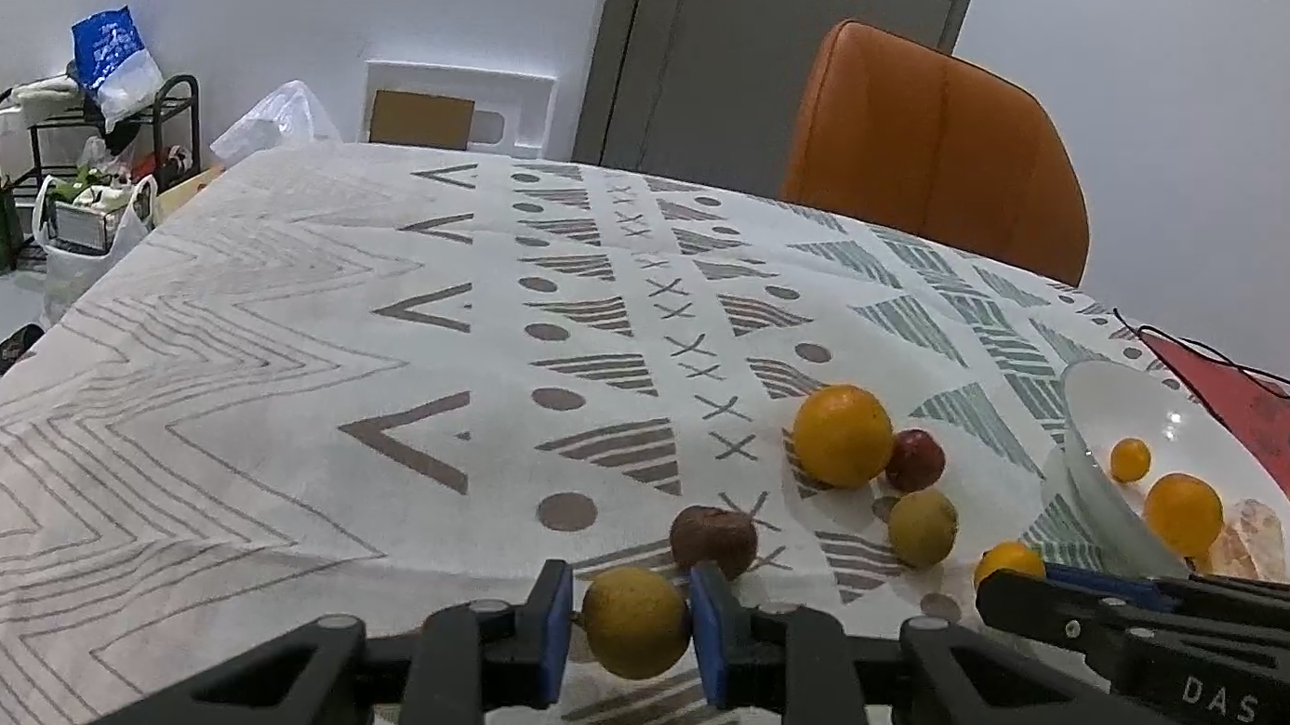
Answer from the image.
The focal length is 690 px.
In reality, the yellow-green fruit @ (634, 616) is 2.1cm wide.
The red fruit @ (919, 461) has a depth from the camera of 25.7cm.
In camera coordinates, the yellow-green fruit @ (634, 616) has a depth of 13.3cm.
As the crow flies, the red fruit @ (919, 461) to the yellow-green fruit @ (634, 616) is 16.9cm.
